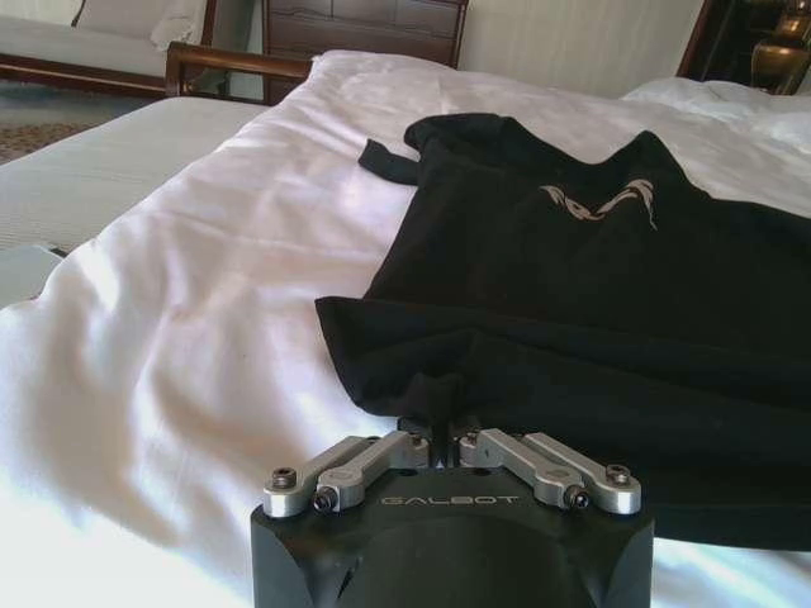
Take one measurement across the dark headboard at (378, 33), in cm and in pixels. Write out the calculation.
Physical span ≈ 112.9 cm
Edge pixels: (264, 33), (461, 33)
Apparent span = 461 - 264 = 197 px
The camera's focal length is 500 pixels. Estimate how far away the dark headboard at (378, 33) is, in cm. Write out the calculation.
Depth = focal length * physical span / apparent span = 500 * 112.9 / 197 = 286.5 cm
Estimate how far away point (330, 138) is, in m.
0.632
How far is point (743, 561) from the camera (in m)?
0.207
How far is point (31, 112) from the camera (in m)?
2.710
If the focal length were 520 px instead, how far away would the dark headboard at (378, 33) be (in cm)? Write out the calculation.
Depth = focal length * physical span / apparent span = 520 * 112.9 / 197 = 298.0 cm
